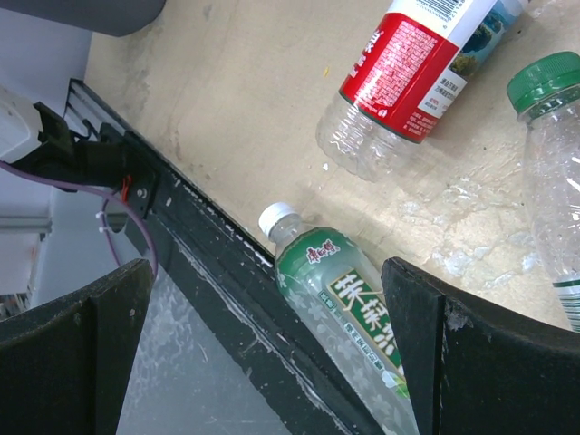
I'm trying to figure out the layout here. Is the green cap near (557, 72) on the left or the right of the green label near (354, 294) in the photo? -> Right
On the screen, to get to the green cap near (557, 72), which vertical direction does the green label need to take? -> Up
